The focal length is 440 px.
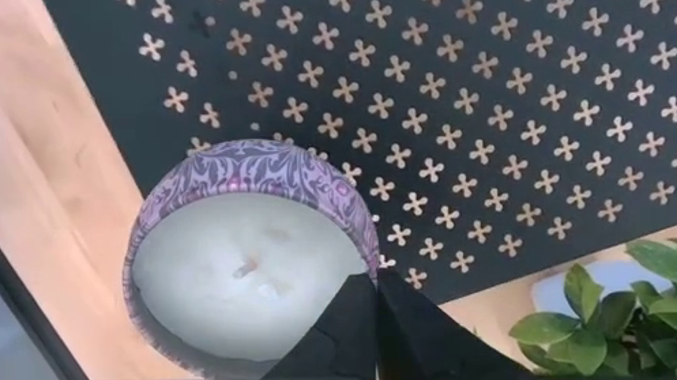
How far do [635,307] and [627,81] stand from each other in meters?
0.089

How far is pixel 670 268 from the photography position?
0.528 ft

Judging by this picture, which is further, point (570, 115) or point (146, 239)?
point (570, 115)

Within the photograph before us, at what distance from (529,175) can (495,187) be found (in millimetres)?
11

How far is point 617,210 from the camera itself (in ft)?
0.458

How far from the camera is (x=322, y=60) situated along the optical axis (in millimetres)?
131

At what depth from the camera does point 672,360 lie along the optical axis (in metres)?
0.163

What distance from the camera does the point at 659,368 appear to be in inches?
6.50

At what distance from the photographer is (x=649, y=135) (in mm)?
134

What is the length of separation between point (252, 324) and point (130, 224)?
0.212m

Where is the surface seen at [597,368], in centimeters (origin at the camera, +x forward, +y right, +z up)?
(16.7, 10.0, -6.9)

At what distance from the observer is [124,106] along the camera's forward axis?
0.134m

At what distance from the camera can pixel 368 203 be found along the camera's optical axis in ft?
0.460

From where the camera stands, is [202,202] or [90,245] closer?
[202,202]

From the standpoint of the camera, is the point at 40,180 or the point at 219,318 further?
the point at 40,180

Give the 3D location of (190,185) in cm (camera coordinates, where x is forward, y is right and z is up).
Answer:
(9.5, -3.2, 0.1)

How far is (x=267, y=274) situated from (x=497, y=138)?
81 millimetres

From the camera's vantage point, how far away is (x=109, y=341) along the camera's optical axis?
304 millimetres

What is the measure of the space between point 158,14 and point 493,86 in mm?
99

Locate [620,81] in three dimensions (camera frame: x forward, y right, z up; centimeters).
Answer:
(13.1, 8.2, 3.2)

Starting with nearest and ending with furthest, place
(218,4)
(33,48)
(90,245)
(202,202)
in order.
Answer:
1. (202,202)
2. (218,4)
3. (33,48)
4. (90,245)

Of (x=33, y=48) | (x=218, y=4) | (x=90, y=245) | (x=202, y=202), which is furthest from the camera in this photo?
(x=90, y=245)

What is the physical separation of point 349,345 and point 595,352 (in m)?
0.146
